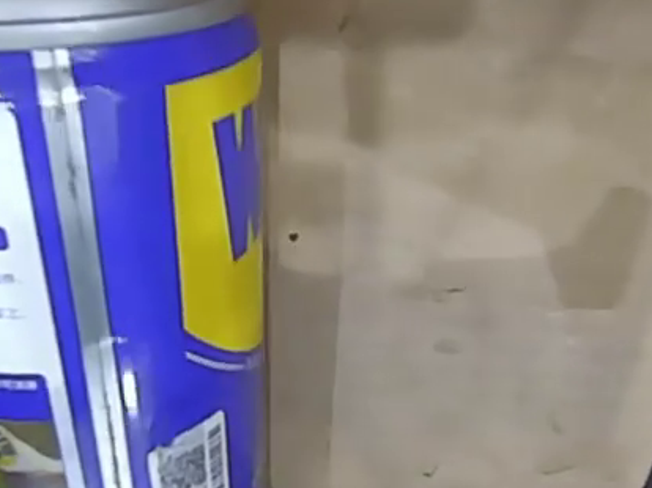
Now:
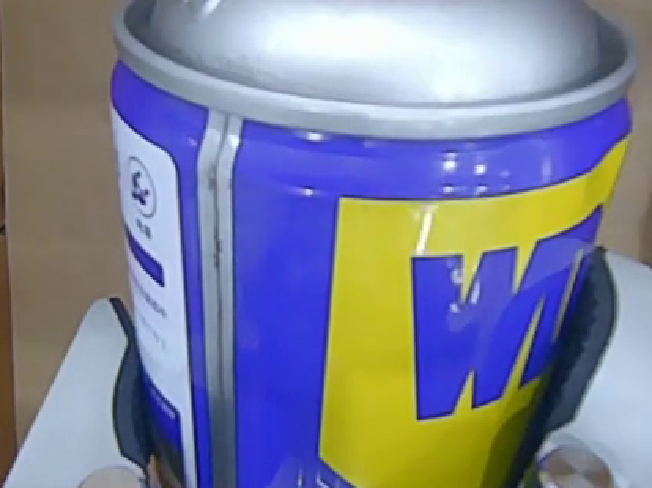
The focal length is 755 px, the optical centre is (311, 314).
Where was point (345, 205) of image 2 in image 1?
moved
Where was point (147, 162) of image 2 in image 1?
moved
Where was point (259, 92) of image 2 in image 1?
moved
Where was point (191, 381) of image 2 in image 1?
moved
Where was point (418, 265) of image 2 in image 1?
moved
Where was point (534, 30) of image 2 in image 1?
moved
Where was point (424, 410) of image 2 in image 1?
moved
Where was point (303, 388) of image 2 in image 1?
moved
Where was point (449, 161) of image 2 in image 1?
moved
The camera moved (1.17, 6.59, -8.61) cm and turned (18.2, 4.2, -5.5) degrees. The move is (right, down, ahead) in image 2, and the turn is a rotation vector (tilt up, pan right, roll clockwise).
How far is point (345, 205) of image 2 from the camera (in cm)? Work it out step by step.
Match in image 1: it moved, so can't triangulate
Estimated depth ≈ 7.0 cm
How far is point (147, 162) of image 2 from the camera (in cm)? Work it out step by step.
Match in image 1: it moved, so can't triangulate
Estimated depth ≈ 7.7 cm
